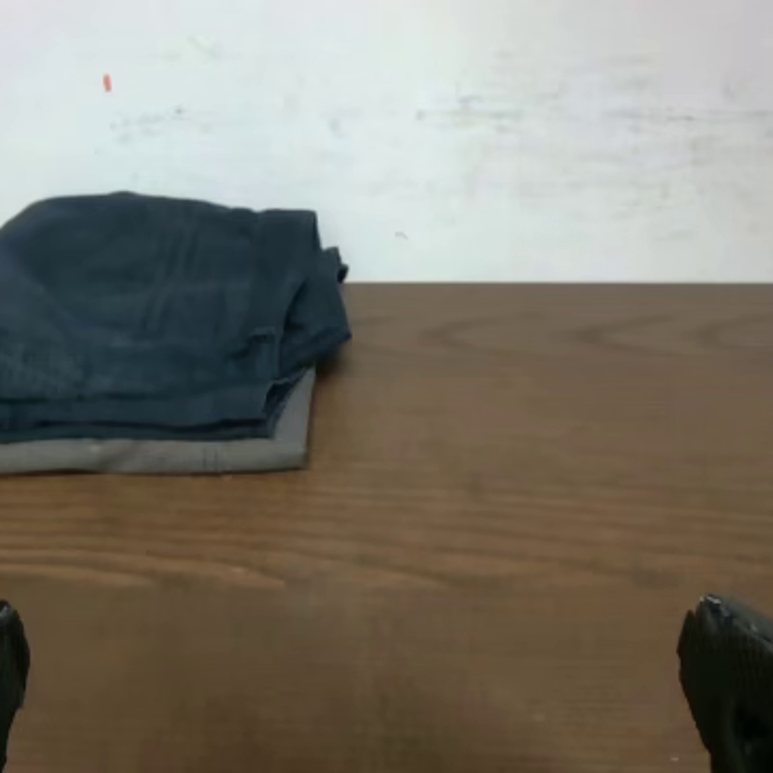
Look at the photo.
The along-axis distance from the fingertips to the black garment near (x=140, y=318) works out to 35.4 centimetres.
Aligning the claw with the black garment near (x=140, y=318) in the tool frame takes 14.0 centimetres to the left and 8.7 centimetres down.
